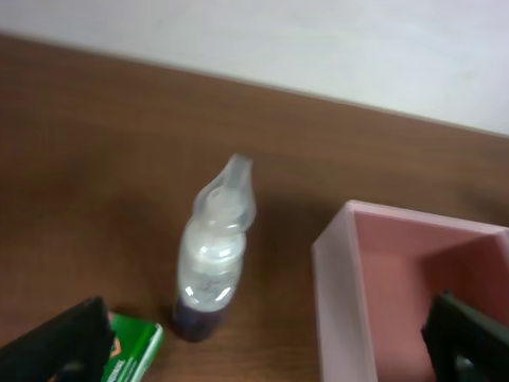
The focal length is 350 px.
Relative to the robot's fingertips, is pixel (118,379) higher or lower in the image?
Lower
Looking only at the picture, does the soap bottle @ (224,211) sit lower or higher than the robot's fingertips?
Higher
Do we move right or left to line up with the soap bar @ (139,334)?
Left
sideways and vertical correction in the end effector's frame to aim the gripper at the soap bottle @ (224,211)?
0.027 meters left, 0.026 meters down
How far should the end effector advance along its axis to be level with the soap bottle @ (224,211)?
0.104 meters
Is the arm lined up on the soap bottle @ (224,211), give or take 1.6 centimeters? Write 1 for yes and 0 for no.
0
